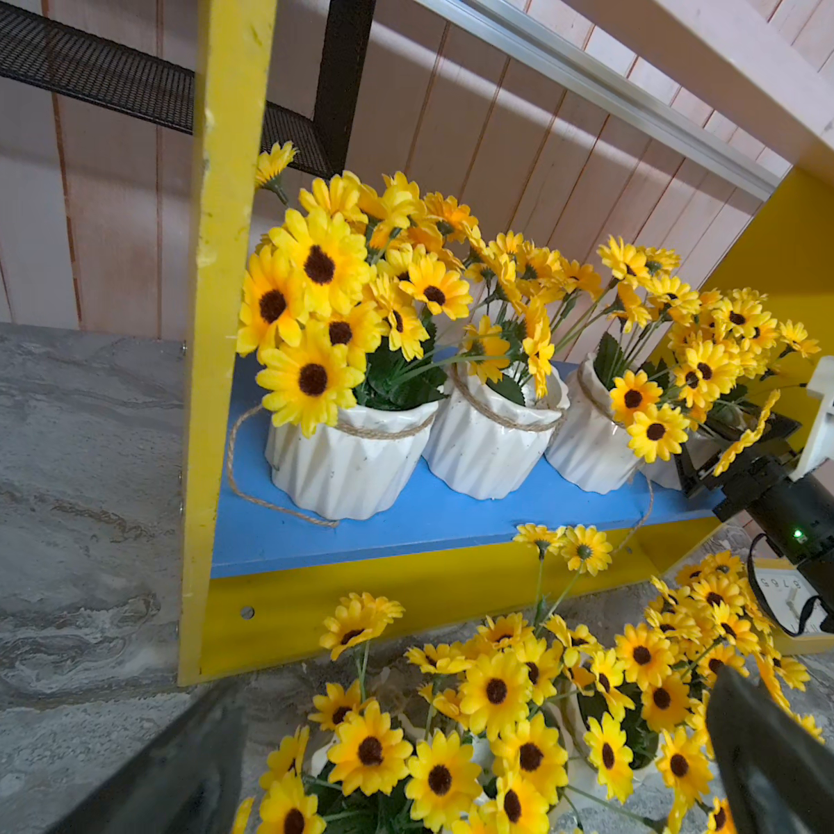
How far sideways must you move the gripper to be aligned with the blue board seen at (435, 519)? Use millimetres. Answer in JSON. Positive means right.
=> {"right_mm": -27}
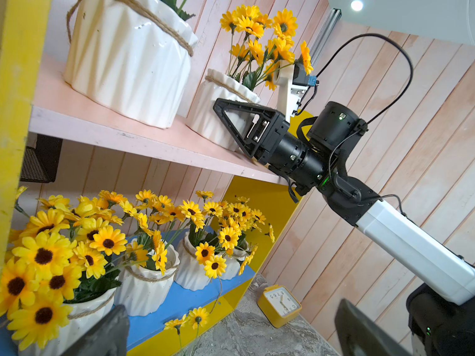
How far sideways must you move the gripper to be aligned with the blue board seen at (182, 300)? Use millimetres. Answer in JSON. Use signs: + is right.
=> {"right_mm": -90}
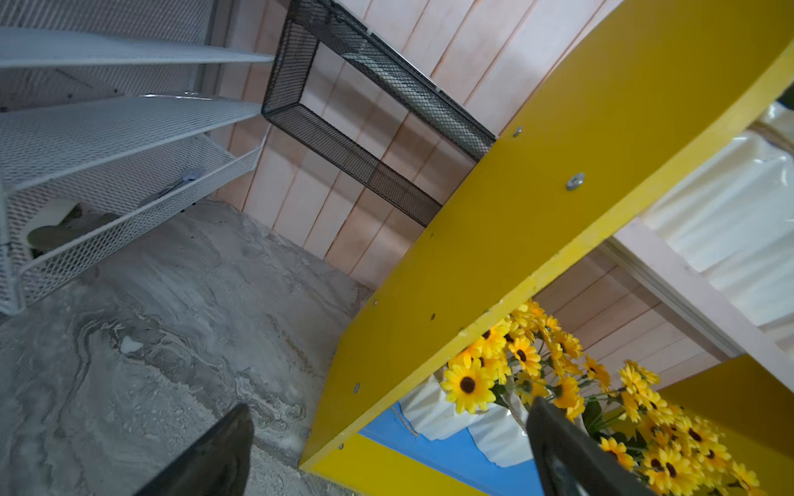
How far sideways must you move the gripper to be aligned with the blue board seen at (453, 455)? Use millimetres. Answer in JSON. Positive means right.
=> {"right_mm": 69}
